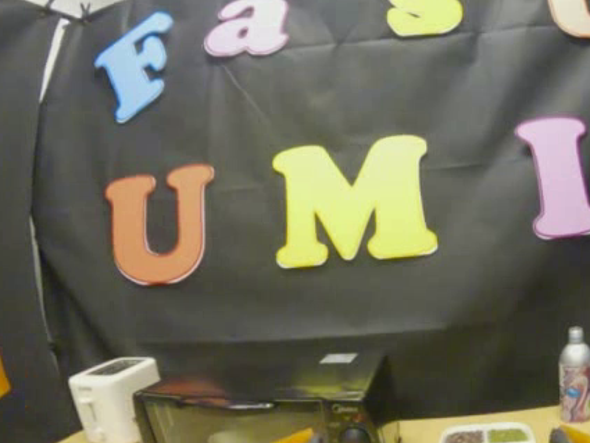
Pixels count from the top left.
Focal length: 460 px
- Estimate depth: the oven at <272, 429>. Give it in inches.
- 20.1in.
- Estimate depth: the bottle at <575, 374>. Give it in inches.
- 23.5in.
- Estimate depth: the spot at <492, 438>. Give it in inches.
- 24.2in.
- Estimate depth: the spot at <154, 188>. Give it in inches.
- 40.8in.
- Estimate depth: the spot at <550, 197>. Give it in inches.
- 30.9in.
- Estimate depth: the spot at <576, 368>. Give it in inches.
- 23.4in.
